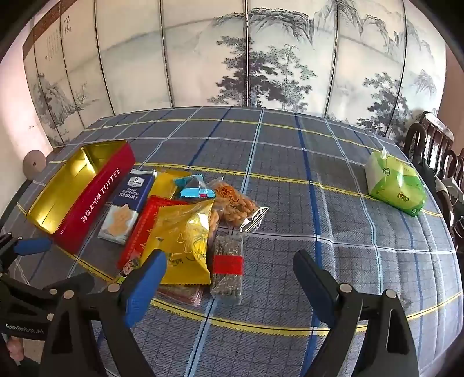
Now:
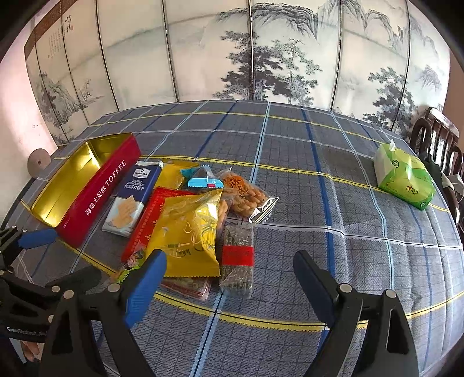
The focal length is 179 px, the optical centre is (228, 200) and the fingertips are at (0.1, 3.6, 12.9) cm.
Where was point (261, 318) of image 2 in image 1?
[251, 323]
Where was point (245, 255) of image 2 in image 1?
[235, 264]
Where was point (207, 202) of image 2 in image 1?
[199, 213]
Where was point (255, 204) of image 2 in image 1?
[246, 214]
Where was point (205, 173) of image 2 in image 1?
[198, 183]
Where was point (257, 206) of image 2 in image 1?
[247, 215]
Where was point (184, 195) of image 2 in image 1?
[177, 205]
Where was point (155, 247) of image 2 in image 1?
[153, 249]
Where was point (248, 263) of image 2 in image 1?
[237, 272]
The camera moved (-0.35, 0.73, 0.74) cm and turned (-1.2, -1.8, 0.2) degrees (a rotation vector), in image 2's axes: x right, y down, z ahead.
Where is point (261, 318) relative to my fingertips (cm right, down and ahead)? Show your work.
Match in image 1: (251, 323)
Lens distortion: too large to triangulate
Depth ~ 13.3 cm
Right of the camera ~ 3.0 cm
Down from the camera ~ 10.5 cm
From the fingertips = (right, down, depth) - fingertips = (3.0, 10.5, 13.3) - (0.1, 3.6, 12.9) = (2.9, 6.9, 0.4) cm
Between the fingers? no
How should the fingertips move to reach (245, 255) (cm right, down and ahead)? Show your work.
Match in image 1: (235, 264)
Lens distortion: small
Corrected for the turn = (235, 264) rotated by (1.2, 1.8, -0.2) degrees = (241, 260)
Shift in y = 260 - 255 = 5 px, too small to triangulate
Depth ~ 14.2 cm
Right of the camera = (x - centre x) * depth / focal length = (245 - 228) * 14.2 / 179 = 1.3 cm
Down from the camera = (y - centre y) * depth / focal length = (255 - 200) * 14.2 / 179 = 4.4 cm
From the fingertips = (right, down, depth) - fingertips = (1.3, 4.4, 14.2) - (0.1, 3.6, 12.9) = (1.2, 0.8, 1.3) cm
Between the fingers? maybe
